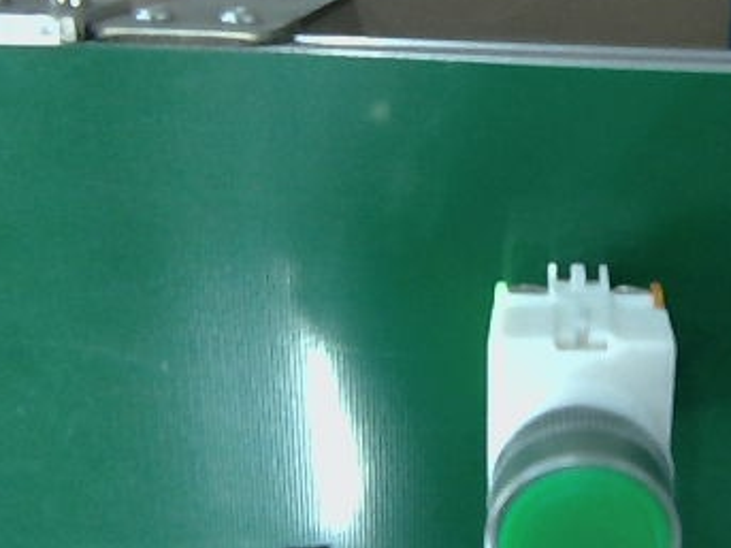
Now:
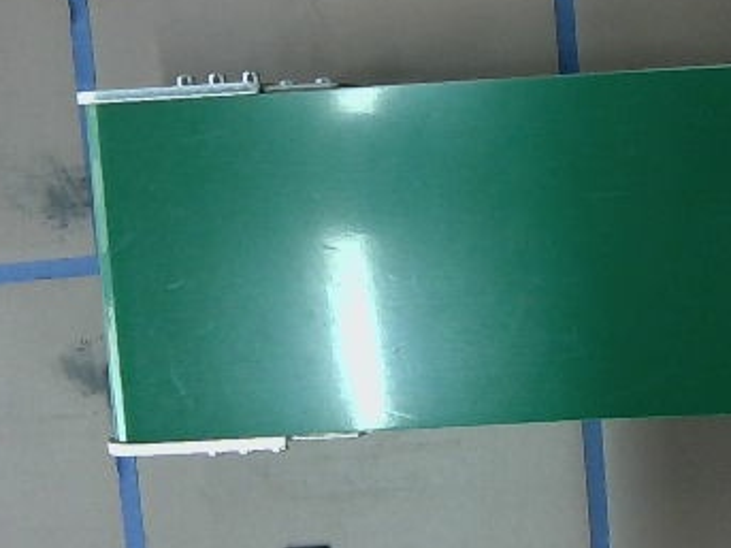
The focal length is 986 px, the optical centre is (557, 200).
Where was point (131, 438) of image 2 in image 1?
out of view
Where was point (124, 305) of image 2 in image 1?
out of view
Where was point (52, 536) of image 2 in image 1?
out of view
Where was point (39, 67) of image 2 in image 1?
out of view
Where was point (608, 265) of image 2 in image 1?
out of view
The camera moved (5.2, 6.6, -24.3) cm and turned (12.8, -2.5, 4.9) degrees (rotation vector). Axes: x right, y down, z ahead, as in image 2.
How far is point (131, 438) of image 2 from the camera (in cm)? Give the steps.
In image 1: out of view, so can't triangulate
Depth by eye ≈ 43.8 cm
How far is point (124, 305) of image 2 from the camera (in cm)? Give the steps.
In image 1: out of view, so can't triangulate
Depth by eye ≈ 43.5 cm
